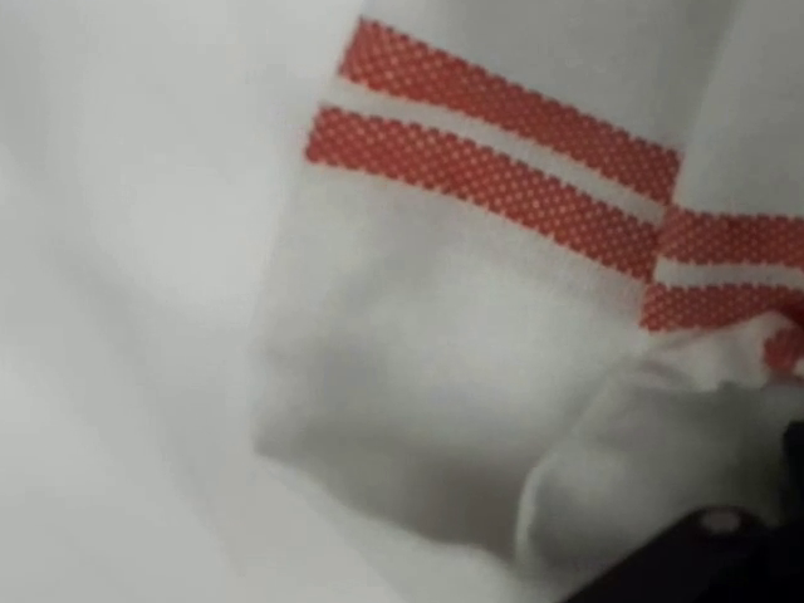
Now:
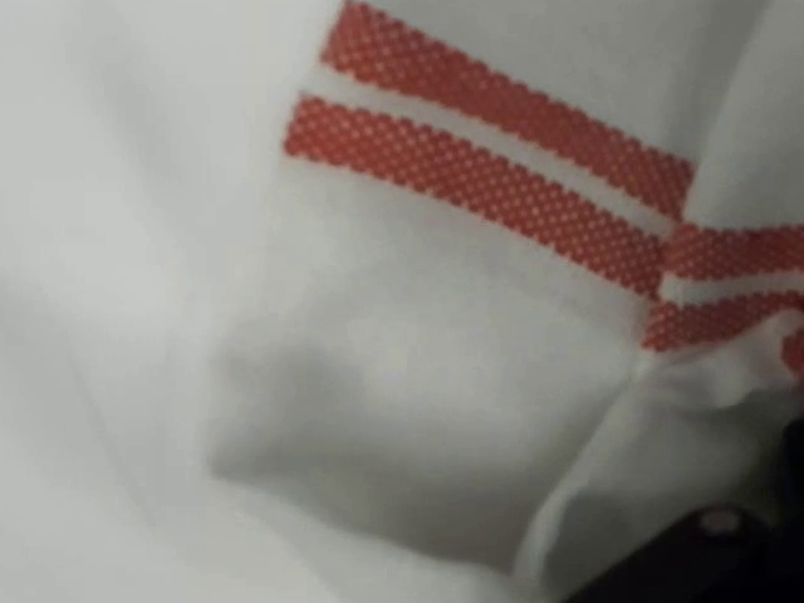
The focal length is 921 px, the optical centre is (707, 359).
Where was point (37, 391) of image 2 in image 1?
[145, 454]
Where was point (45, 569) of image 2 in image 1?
out of view
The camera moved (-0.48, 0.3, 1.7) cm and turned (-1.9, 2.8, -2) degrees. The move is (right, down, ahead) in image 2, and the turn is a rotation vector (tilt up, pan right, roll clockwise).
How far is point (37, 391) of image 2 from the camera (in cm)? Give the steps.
In image 1: (145, 454)
Lens distortion: small
With the camera's turn undone = (145, 454) rotated by (1.9, -2.8, 2) degrees = (80, 405)
Disparity in x = 80 - 37 = 43 px
Pixels from centre = 80 - 707 = -627 px
Depth = (focal length * move right - pixels from centre * move ahead) / disparity = (921 * (-0.48) - (-627) * 1.7) / 43 = (-442.08 - (-1065.9)) / 43 = 623.82 / 43 = 14.5 cm
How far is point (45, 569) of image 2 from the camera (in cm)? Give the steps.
In image 1: out of view, so can't triangulate
Depth ~ 16.1 cm
